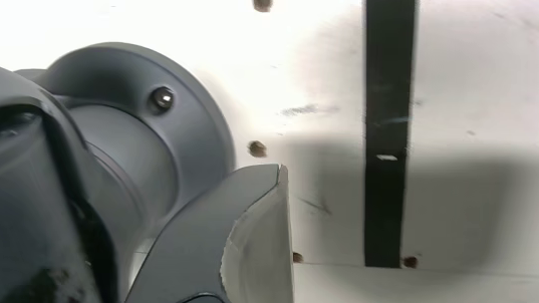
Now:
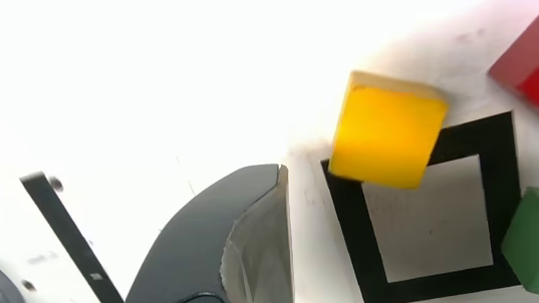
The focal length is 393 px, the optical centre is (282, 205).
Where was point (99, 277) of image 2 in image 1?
[390, 159]
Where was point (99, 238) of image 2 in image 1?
[439, 97]
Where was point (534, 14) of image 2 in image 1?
out of view
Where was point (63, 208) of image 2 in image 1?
[413, 30]
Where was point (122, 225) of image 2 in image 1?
[498, 84]
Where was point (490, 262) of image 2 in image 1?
out of view
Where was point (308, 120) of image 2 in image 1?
out of view
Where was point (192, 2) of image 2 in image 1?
out of view
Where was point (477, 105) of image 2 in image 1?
out of view
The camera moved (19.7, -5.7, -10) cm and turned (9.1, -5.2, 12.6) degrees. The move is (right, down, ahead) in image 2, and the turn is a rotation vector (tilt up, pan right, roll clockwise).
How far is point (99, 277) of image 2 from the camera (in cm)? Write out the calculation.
Match in image 1: (390, 159)
Lens distortion: small
With the camera's turn undone = (390, 159) rotated by (-9.1, 5.2, -12.6) degrees = (422, 194)
Disparity in x = 422 − 99 = 323 px
Pixels from centre = 422 − 282 = 140 px
Depth = (focal length × move right − pixels from centre × move ahead) ÷ disparity = (393 × 19.7 − 140 × (-10)) ÷ 323 = (7742.1 − (-1400)) ÷ 323 = 9142.1 ÷ 323 = 28.3 cm
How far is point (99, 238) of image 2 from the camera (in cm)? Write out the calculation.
Match in image 1: (439, 97)
Lens distortion: small
With the camera's turn undone = (439, 97) rotated by (-9.1, 5.2, -12.6) degrees = (454, 123)
Disparity in x = 454 − 99 = 355 px
Pixels from centre = 454 − 282 = 172 px
Depth = (focal length × move right − pixels from centre × move ahead) ÷ disparity = (393 × 19.7 − 172 × (-10)) ÷ 355 = (7742.1 − (-1720)) ÷ 355 = 9462.1 ÷ 355 = 26.7 cm
